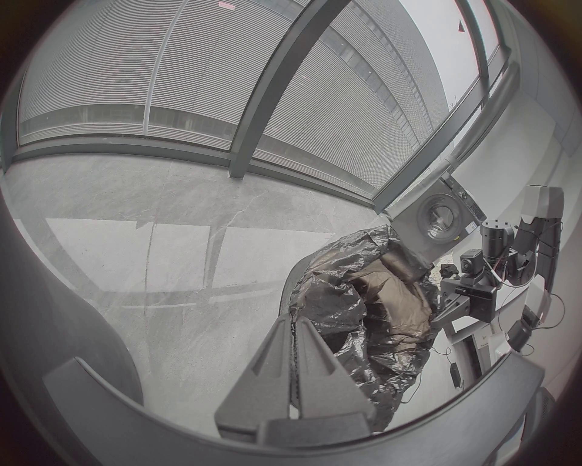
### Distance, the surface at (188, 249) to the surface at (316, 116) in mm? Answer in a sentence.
The distance separating the surface at (188, 249) and the surface at (316, 116) is roughly 832 millimetres.

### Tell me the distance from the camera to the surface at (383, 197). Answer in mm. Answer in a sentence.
From the lens, the surface at (383, 197) is about 1464 millimetres away.

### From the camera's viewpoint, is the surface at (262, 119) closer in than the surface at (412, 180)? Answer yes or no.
Yes

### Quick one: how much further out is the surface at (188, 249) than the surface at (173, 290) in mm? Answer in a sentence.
The surface at (188, 249) sits deeper in the scene than the surface at (173, 290), by 79 millimetres.

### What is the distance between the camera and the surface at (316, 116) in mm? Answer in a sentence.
The distance between the lens and the surface at (316, 116) is 691 millimetres.

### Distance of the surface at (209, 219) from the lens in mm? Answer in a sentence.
The distance from the camera to the surface at (209, 219) is 471 millimetres.

